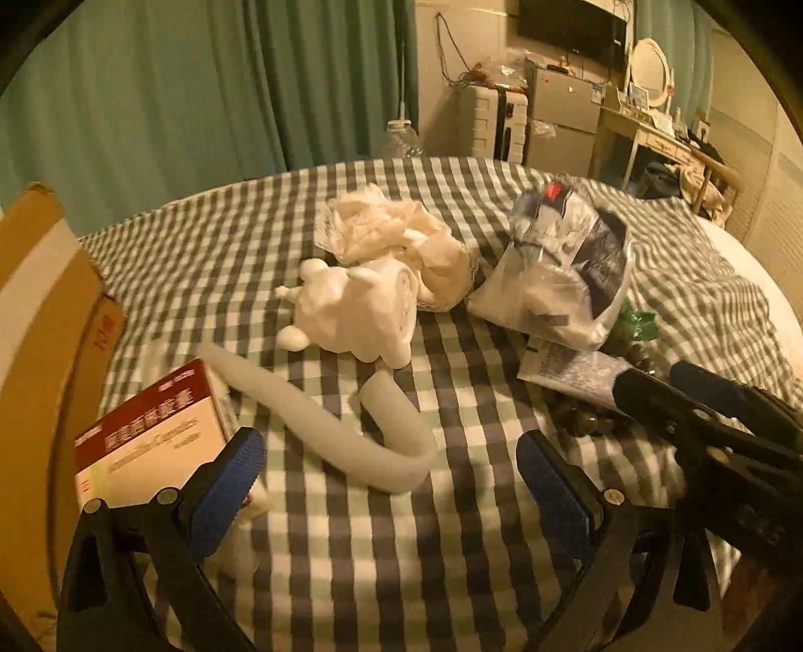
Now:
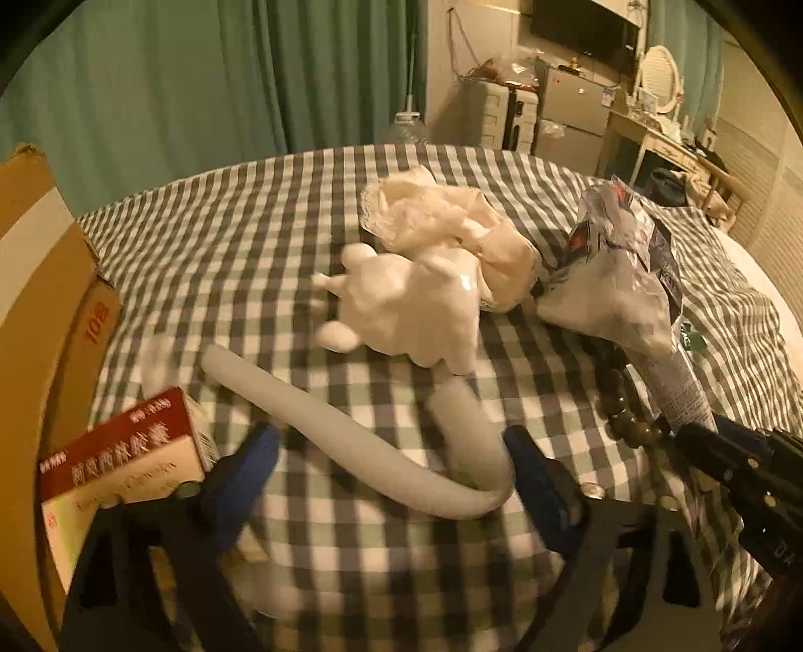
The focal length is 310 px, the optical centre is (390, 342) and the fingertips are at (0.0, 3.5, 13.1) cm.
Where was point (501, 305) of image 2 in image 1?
[442, 305]
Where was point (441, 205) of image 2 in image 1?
[383, 220]
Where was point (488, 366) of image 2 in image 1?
[424, 361]
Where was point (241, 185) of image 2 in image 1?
[227, 206]
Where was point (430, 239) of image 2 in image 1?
[376, 250]
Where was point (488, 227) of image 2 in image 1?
[429, 235]
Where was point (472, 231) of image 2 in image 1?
[412, 240]
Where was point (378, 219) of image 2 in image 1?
[330, 235]
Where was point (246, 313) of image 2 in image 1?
[226, 322]
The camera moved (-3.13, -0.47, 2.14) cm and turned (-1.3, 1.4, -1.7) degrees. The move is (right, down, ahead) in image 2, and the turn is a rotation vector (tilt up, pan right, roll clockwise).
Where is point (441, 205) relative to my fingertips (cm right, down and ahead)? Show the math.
In image 1: (383, 220)
Lens distortion: small
Without the rotation = (383, 220) rotated by (1.3, -1.4, 1.7) degrees = (379, 211)
Parallax in x = 379 - 441 = -62 px
Pixels from centre = 379 - 390 = -11 px
Depth = (focal length * move right - pixels from centre * move ahead) / parallax = (310 * (-3.13) - (-11) * 2.14) / (-62) = (-970.3 - (-23.54)) / (-62) = -946.76 / (-62) = 15.3 cm
Right of the camera ~ 2.8 cm
Down from the camera ~ -7.3 cm
Offset = (right, down, depth) - fingertips = (2.8, -7.3, 15.3) - (0.0, 3.5, 13.1) = (2.8, -10.8, 2.2) cm
If I closed now, would that point be between the fingertips? no
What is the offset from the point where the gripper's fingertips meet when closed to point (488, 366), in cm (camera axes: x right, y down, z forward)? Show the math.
In image 1: (424, 361)
Lens distortion: small
Without the rotation = (424, 361) rotated by (1.3, -1.4, 1.7) degrees = (416, 355)
Parallax in x = 416 - 488 = -72 px
Pixels from centre = 416 - 390 = 26 px
Depth = (focal length * move right - pixels from centre * move ahead) / parallax = (310 * (-3.13) - 26 * 2.14) / (-72) = (-970.3 - 55.64) / (-72) = -1025.94 / (-72) = 14.2 cm
Right of the camera ~ 4.7 cm
Down from the camera ~ 1.2 cm
Offset = (right, down, depth) - fingertips = (4.7, 1.2, 14.2) - (0.0, 3.5, 13.1) = (4.7, -2.3, 1.1) cm
If I closed now, would that point be between the fingertips? no
